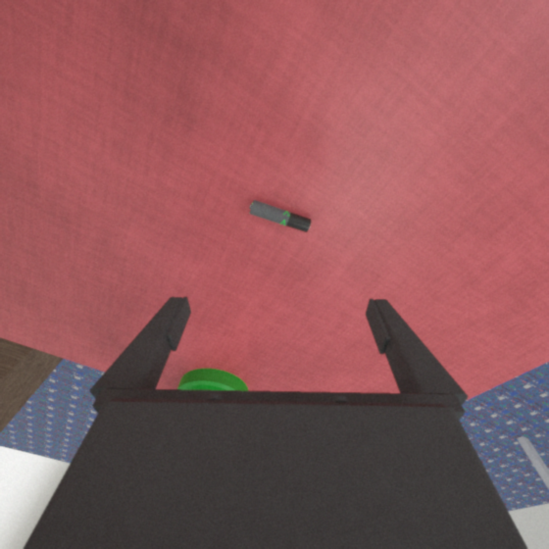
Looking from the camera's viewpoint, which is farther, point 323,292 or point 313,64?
point 323,292

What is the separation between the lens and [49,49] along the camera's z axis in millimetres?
144

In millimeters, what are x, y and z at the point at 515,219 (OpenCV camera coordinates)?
(170, -39, 183)

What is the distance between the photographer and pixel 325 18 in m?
0.130

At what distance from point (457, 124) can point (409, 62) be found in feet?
0.150

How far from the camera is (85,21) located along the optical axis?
13.6cm

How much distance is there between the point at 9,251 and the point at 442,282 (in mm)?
377

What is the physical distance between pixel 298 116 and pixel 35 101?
0.162 meters

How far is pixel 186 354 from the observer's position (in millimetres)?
301

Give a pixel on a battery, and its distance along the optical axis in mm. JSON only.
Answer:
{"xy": [279, 216], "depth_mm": 182}

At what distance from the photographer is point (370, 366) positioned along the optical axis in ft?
0.956

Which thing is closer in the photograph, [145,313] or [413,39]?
[413,39]

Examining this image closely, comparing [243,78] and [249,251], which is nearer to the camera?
[243,78]

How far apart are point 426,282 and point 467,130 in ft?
0.375

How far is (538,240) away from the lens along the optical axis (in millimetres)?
191

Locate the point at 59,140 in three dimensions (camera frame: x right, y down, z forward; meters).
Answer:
(-0.143, -0.089, 0.172)

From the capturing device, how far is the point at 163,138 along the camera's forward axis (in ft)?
0.549

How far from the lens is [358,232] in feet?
0.646
